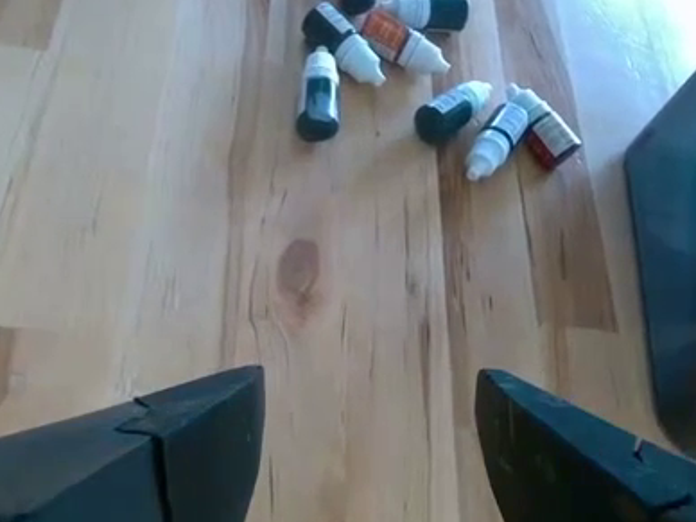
Which way must you shift to be aligned with the dark bottle at (318, 119): left or right? Answer: left
What's the gripper-frame vertical offset between the gripper's line and the dark bottle at (318, 119)? [cm] Roughly is fine. Answer: 4 centimeters up
Advance the TCP 50 centimeters along its approach direction: would it remain short of the white cap at (357, 60)? True or false? Answer: false
How far ahead of the fingertips, in the direction they point, is the dark bottle at (318, 119)? [cm] Roughly is fine. Answer: ~17 centimeters
